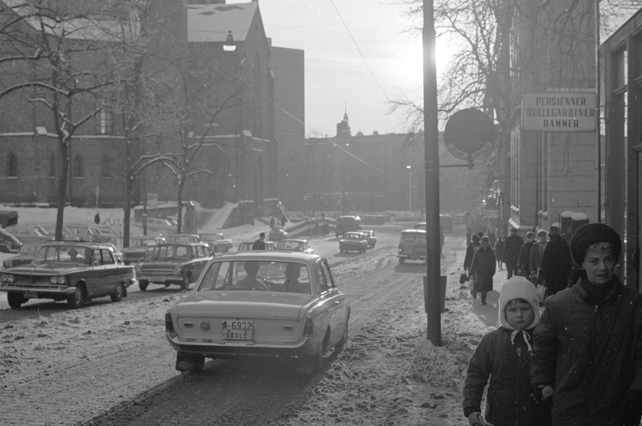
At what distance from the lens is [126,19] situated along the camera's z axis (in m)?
19.9

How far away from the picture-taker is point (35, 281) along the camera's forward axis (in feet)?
56.8

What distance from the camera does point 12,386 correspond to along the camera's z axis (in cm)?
881

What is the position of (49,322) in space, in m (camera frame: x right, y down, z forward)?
(-5.05, 2.03, 14.67)

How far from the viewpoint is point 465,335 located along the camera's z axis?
43.0ft

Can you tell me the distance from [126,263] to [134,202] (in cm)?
3434

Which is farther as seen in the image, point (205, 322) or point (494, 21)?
point (494, 21)

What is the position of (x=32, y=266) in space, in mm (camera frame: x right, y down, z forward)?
(-6517, 1216, 17837)

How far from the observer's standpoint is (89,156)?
6480 centimetres

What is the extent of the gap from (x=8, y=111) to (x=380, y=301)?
48.8 meters

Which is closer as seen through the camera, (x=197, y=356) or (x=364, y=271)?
(x=197, y=356)

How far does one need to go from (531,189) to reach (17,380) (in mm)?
25374

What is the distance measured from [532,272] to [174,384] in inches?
343

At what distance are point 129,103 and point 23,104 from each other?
1480 inches

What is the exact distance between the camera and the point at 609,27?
462 inches

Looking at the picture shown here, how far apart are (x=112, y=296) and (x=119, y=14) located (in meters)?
7.19

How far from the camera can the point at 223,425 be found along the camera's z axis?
7.11m

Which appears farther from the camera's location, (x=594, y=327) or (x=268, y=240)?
(x=268, y=240)

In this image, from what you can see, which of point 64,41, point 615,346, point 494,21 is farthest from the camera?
point 64,41

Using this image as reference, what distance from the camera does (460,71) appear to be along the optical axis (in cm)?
2203

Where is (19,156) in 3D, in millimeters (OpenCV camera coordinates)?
(-23261, -4340, 61109)

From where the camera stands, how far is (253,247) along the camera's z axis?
2576 cm

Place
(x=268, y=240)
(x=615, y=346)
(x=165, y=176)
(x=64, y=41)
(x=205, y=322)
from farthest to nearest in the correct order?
(x=165, y=176) > (x=268, y=240) > (x=64, y=41) > (x=205, y=322) > (x=615, y=346)
